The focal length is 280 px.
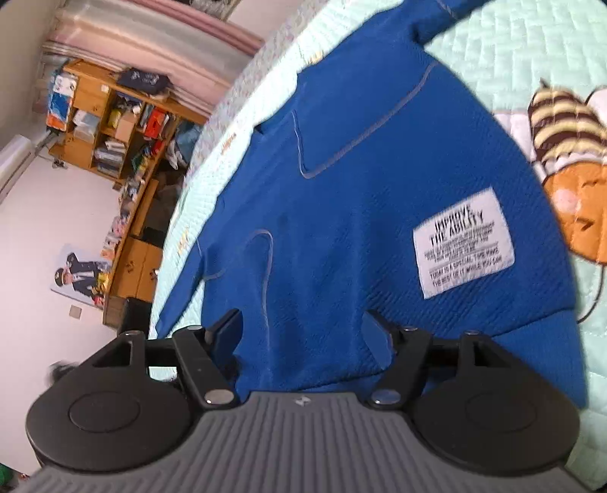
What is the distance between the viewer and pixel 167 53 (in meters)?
1.726

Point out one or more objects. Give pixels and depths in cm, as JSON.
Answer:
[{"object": "white label", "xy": [464, 243], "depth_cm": 13.8}, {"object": "wooden bookshelf", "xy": [113, 125], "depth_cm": 194.5}]

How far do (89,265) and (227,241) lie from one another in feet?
6.612

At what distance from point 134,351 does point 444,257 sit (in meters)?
0.154

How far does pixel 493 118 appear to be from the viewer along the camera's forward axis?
0.139 meters

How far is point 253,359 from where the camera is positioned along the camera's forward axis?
0.875ft

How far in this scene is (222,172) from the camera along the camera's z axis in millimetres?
690

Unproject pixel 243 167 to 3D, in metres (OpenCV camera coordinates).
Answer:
(-0.116, -0.151, 0.516)

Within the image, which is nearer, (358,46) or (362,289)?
(362,289)

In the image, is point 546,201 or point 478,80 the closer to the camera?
point 546,201

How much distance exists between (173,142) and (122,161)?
1.838 ft

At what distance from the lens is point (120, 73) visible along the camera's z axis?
1649 mm

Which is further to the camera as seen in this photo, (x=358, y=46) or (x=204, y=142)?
(x=204, y=142)

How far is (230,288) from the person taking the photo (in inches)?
14.59

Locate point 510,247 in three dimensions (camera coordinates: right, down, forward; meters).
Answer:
(0.104, 0.000, 0.115)

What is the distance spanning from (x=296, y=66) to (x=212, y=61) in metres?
1.875

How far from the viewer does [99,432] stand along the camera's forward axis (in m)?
0.036

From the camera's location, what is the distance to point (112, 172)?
2.241m
